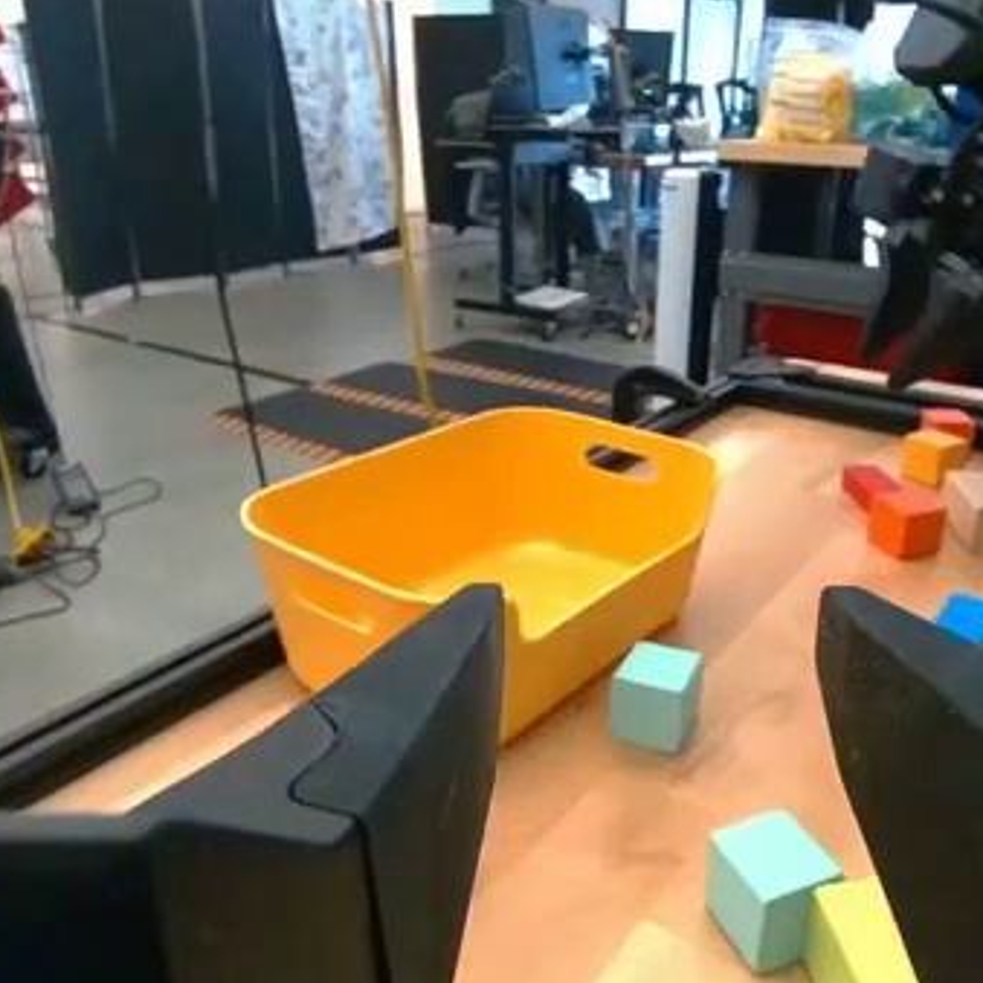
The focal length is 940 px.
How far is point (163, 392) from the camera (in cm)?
383.5
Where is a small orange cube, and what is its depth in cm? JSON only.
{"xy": [949, 421], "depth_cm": 69.2}
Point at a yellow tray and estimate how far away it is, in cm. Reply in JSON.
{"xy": [479, 503], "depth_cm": 51.8}
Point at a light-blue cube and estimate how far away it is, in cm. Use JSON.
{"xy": [769, 862], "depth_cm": 28.3}
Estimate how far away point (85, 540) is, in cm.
258.9
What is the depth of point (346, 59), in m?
5.680
